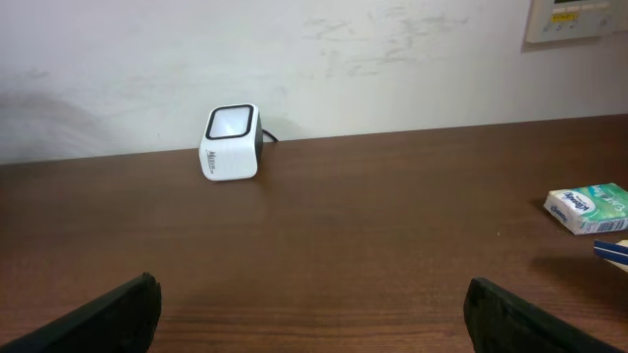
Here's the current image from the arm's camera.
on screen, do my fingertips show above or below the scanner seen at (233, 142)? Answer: below
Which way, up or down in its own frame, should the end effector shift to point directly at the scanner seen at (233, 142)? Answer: down
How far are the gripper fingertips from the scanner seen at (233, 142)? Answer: 0.425 m
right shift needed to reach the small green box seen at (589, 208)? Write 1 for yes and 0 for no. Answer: 1
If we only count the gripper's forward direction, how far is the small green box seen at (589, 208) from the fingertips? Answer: 0.212 m
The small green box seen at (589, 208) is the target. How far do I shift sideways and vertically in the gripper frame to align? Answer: right 0.285 m, down 0.095 m
